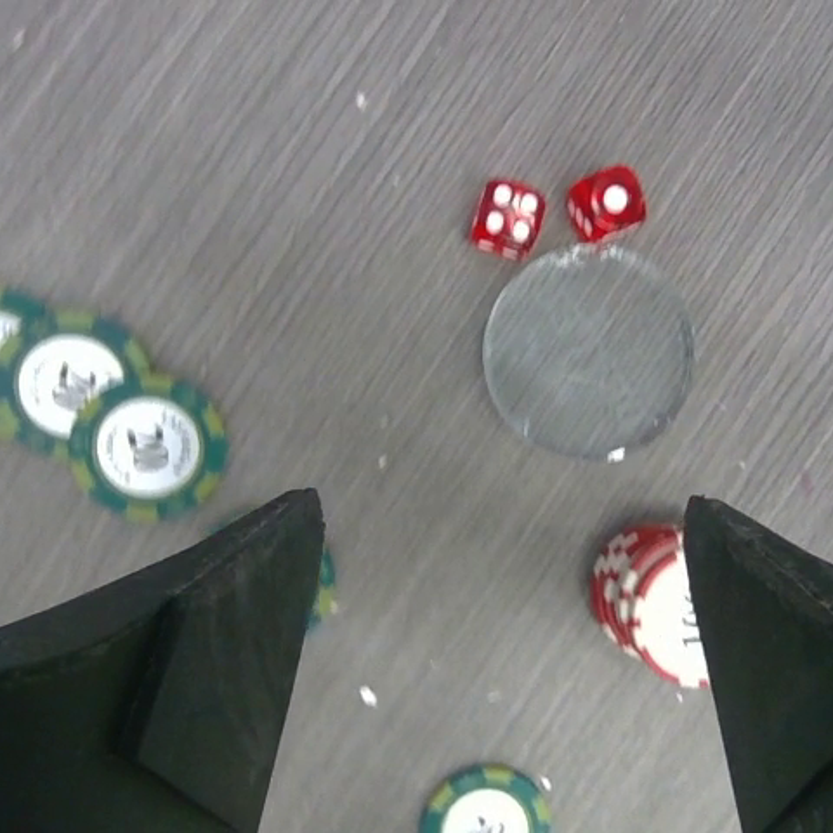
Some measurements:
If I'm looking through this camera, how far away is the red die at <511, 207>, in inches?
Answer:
8.1 inches.
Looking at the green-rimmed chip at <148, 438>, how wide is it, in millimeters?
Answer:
40 millimeters.
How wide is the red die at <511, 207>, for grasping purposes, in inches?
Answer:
0.7 inches.
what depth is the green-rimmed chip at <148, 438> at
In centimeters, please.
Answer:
20.4 centimeters.
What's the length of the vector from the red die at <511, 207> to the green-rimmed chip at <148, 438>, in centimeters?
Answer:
11.8 centimeters.
